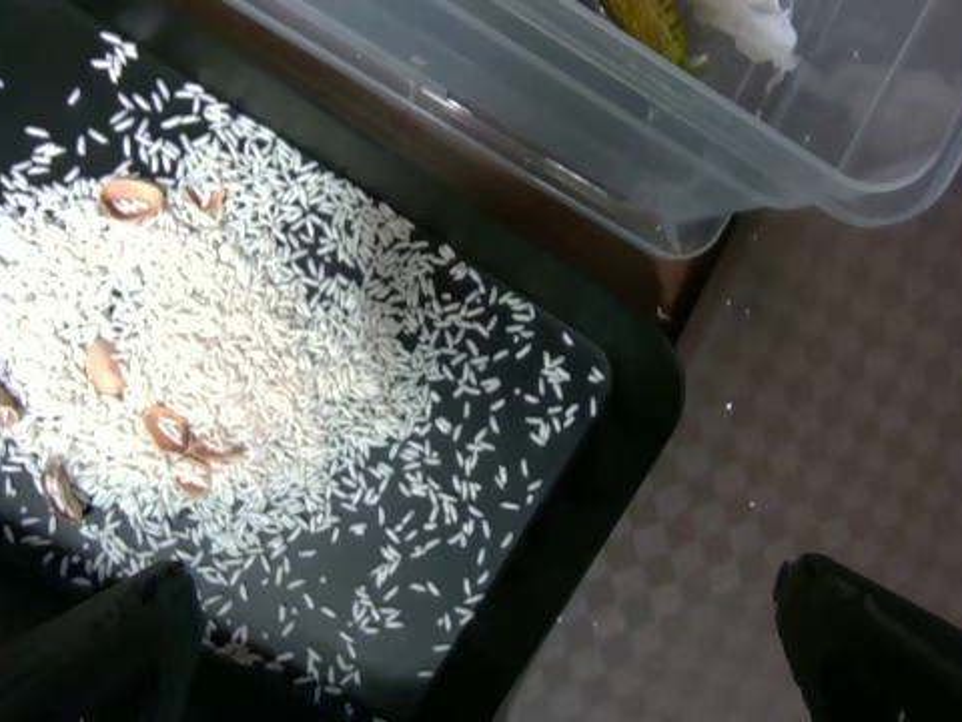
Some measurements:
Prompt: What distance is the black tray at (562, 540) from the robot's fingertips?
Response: That's about 14.4cm.

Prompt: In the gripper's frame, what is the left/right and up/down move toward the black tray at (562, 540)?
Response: It's 2.9cm to the right and 8.8cm down in the gripper's frame.

